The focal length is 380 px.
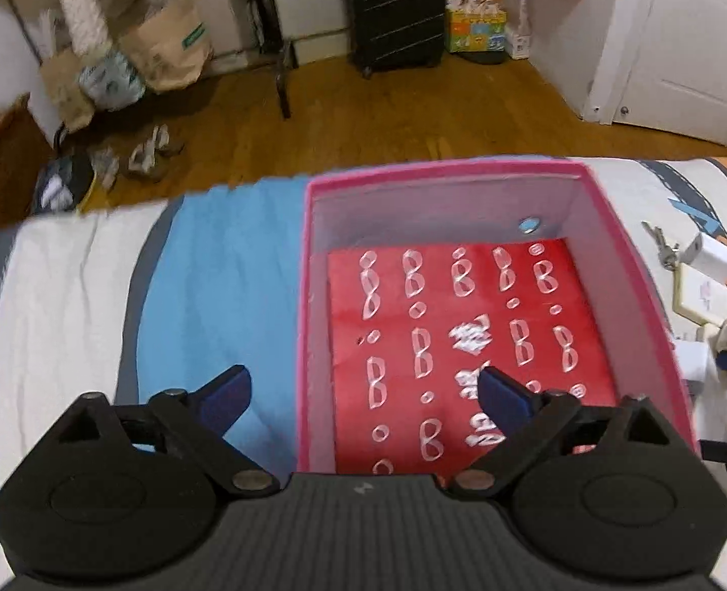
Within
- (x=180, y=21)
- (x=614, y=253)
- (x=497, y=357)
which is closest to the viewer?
(x=614, y=253)

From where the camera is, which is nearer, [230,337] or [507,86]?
[230,337]

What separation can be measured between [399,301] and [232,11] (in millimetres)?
1512

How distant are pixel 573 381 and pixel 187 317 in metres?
0.32

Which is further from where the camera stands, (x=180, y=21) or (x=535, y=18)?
(x=535, y=18)

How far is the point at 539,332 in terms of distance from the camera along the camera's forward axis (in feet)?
0.83

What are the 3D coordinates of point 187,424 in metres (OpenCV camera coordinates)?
(-0.040, 0.030, 0.077)

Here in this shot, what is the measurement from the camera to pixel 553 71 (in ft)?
3.89

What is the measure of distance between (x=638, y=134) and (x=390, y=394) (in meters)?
1.49

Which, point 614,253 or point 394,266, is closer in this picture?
point 614,253

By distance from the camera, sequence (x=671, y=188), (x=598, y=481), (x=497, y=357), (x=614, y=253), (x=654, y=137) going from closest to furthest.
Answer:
(x=598, y=481) → (x=614, y=253) → (x=497, y=357) → (x=671, y=188) → (x=654, y=137)

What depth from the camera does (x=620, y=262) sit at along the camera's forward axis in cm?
20.4

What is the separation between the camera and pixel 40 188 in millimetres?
651

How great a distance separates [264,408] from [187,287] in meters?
0.14

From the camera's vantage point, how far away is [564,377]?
236mm

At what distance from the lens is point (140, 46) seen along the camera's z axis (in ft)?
2.87

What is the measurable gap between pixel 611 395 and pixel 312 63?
5.183 ft

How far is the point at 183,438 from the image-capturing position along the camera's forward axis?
0.07m

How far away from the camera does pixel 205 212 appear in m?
0.39

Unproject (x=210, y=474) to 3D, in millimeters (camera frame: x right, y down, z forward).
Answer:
(-29, 34, 62)

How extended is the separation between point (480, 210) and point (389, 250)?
0.08m

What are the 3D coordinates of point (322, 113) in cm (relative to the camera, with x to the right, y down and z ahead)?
(-13.6, -60.5, 115.8)

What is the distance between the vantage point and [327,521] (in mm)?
51
